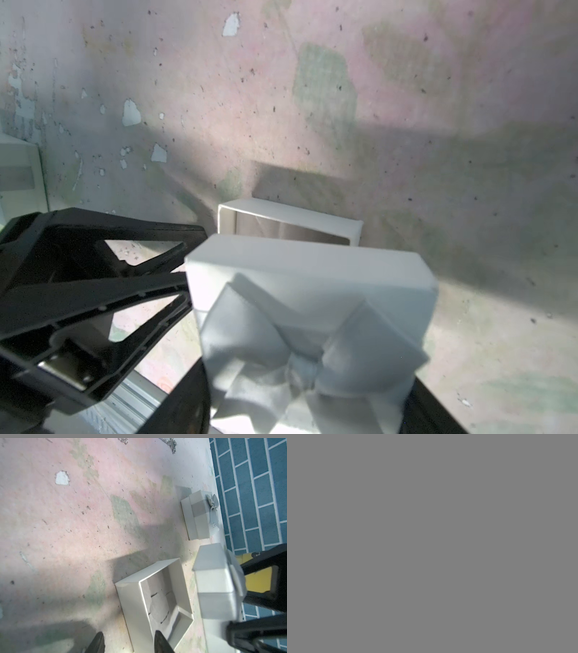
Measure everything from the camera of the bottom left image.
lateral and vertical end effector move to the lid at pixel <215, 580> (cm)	right: 6 and up: 4
